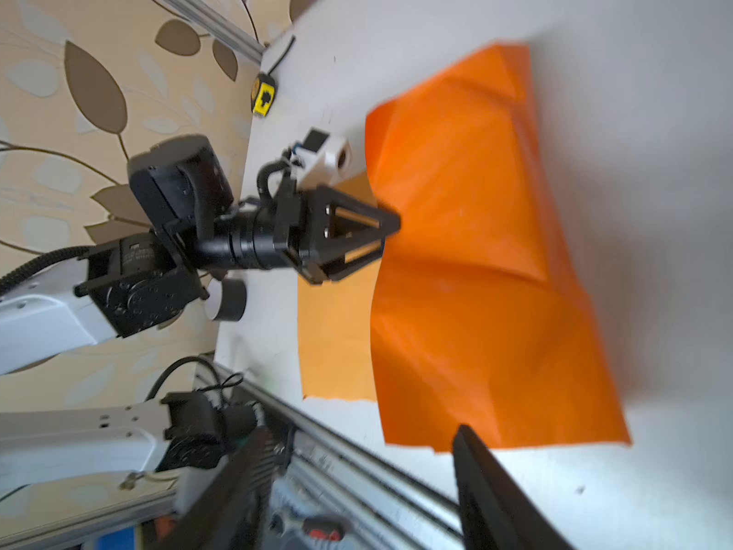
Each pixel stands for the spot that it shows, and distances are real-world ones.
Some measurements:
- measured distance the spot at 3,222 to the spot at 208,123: 42.4 centimetres
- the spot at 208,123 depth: 74.9 centimetres
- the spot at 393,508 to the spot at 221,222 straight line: 31.5 centimetres
